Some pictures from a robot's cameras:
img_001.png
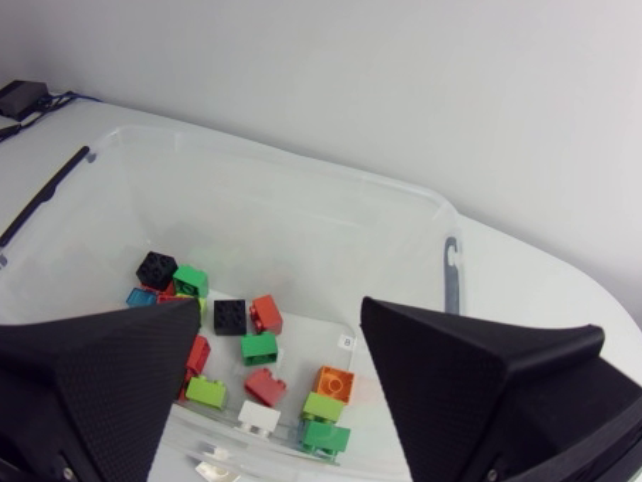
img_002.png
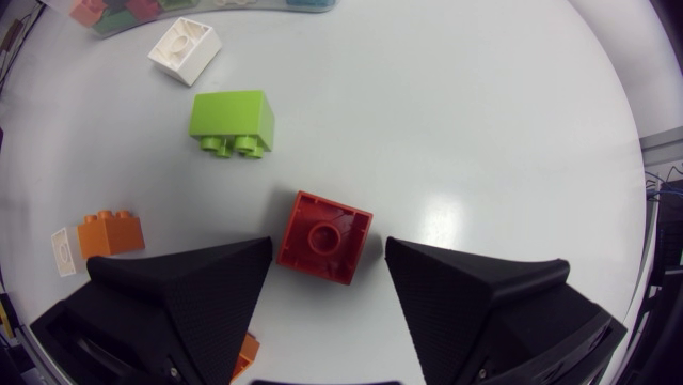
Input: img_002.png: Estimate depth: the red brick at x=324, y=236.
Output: 9.9 centimetres
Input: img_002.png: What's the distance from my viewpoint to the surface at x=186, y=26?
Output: 10.2 centimetres
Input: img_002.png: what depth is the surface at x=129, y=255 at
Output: 10.6 centimetres
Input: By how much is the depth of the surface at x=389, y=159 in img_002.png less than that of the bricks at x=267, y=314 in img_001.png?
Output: 17.3 centimetres
